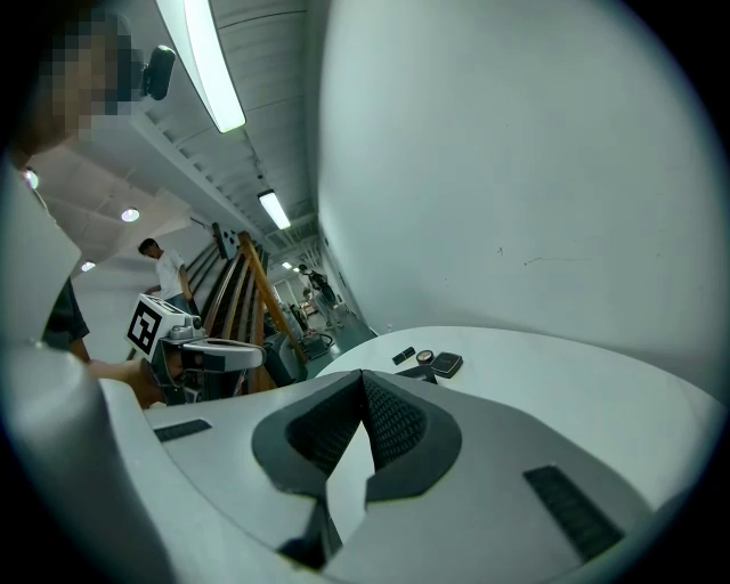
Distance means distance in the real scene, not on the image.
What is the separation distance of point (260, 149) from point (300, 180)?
0.89 metres

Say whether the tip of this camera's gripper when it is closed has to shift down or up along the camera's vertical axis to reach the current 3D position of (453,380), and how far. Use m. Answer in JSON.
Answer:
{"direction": "down", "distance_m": 0.152}

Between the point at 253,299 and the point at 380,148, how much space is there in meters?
2.42

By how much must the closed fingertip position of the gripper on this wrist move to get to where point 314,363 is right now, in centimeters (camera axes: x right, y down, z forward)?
(-82.9, 115.0, 250.6)

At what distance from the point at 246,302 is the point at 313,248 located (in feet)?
8.12

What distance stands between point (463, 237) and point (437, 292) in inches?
11.29

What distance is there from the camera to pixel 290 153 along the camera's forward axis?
5.149ft

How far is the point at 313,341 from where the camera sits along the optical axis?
281.6cm

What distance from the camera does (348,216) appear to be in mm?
1340

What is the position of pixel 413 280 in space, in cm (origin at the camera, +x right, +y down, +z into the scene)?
(23.4, -4.6, 82.4)

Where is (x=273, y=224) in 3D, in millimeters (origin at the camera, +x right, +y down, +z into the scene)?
(-1871, -1324, 3118)

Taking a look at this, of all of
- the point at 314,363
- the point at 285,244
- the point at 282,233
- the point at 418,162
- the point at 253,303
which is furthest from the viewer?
the point at 285,244

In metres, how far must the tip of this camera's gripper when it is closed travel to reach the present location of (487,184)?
0.44

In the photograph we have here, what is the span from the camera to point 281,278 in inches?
153.77

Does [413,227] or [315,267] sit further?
[315,267]

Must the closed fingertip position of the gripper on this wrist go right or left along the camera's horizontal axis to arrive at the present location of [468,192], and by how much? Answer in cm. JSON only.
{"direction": "right", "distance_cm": 25.9}

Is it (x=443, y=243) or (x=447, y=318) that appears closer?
(x=443, y=243)

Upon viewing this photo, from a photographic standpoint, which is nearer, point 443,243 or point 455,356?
point 455,356

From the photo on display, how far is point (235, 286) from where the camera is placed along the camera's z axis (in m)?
1.78

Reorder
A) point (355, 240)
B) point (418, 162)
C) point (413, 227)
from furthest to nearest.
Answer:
point (355, 240)
point (413, 227)
point (418, 162)

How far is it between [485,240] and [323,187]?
1.85m

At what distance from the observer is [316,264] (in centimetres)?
407.3

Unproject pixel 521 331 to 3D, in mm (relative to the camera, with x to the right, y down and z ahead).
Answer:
(407, 109, 351)

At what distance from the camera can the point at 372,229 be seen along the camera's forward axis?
1.02 metres

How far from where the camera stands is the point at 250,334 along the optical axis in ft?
5.53

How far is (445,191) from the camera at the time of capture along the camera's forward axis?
41.6 cm

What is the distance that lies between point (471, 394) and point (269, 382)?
6.515ft
